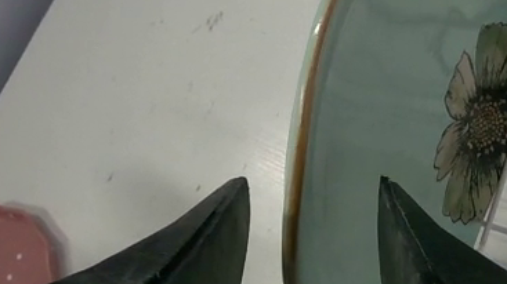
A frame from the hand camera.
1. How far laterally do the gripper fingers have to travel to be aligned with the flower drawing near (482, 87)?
7.8 cm right
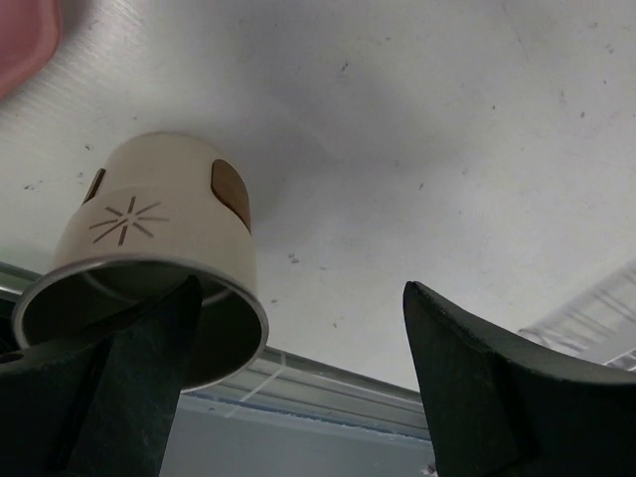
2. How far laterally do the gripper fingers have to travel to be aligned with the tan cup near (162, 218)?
4.1 cm left
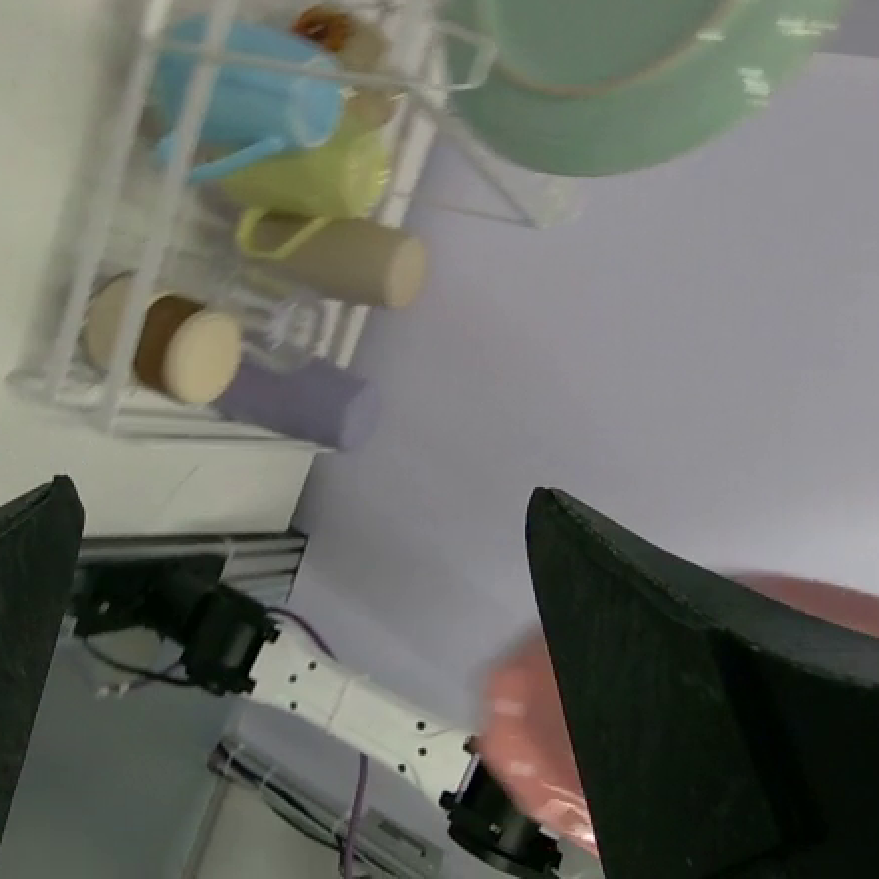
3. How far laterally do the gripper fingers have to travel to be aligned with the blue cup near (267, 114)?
3.9 cm left
